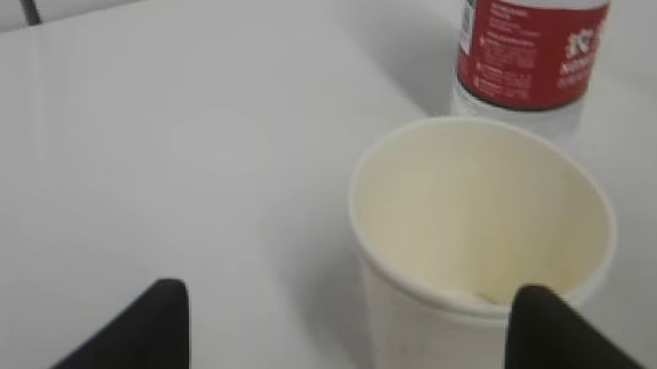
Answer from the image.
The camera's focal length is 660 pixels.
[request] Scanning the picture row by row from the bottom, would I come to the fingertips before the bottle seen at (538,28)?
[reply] Yep.
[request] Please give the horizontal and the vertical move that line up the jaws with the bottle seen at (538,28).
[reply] Needs 7.7 centimetres right and 1.8 centimetres up to point at the bottle seen at (538,28).
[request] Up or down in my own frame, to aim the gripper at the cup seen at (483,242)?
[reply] For pointing at the cup seen at (483,242), the required vertical shift in gripper coordinates is down.
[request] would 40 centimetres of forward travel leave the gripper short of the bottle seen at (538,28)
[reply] Nope
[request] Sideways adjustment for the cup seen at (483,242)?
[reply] About 4.6 centimetres right, I think.
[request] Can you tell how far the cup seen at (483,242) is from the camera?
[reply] Roughly 22.9 centimetres.
